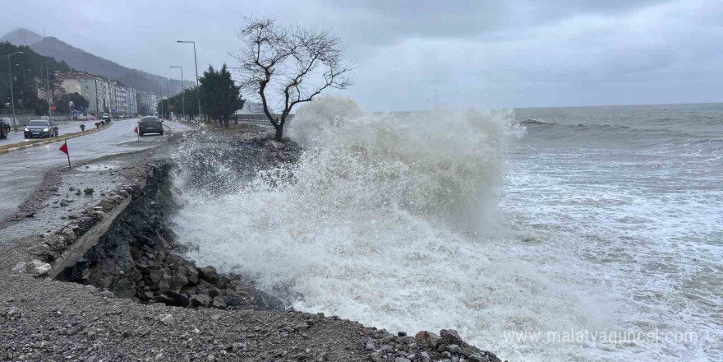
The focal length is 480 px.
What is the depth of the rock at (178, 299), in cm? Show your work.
Edges: (167, 295), (190, 301)
Actual size ≈ 28.7 cm
Size in pixels = √((190 - 167)² + (301 - 295)²) = 24 px
Depth = focal length × actual size / size in pixels = 480 × 28.7 / 24 = 574.0 cm
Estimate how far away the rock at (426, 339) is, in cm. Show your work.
Edges: (415, 334), (440, 343)
Actual size ≈ 22.7 cm
Size in pixels = √((440 - 415)² + (343 - 334)²) = 27 px
Depth = focal length × actual size / size in pixels = 480 × 22.7 / 27 = 403.6 cm
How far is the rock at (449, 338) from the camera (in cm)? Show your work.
Edges: (440, 335), (461, 338)
Actual size ≈ 18.7 cm
Size in pixels = √((461 - 440)² + (338 - 335)²) = 21 px
Depth = focal length × actual size / size in pixels = 480 × 18.7 / 21 = 427.4 cm
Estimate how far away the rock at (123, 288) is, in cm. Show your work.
Edges: (111, 290), (135, 290)
Actual size ≈ 29.1 cm
Size in pixels = 135 - 111 = 24 px
Depth = focal length × actual size / size in pixels = 480 × 29.1 / 24 = 582.0 cm
